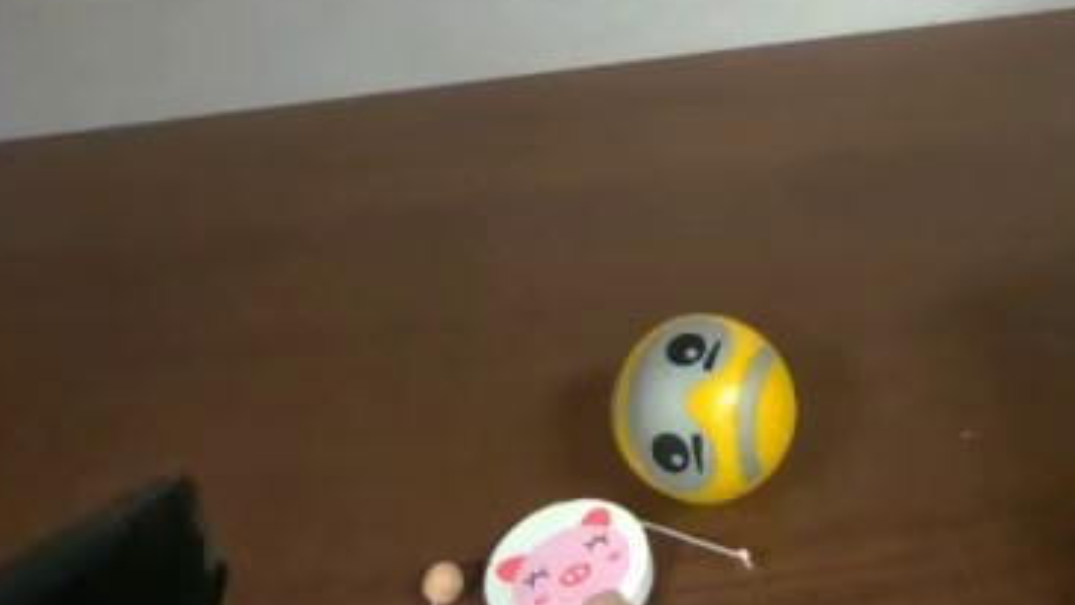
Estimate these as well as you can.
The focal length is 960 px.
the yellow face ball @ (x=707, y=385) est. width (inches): 2
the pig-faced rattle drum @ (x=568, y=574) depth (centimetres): 28
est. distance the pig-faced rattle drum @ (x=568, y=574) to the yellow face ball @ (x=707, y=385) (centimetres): 7
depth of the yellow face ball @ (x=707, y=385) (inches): 11
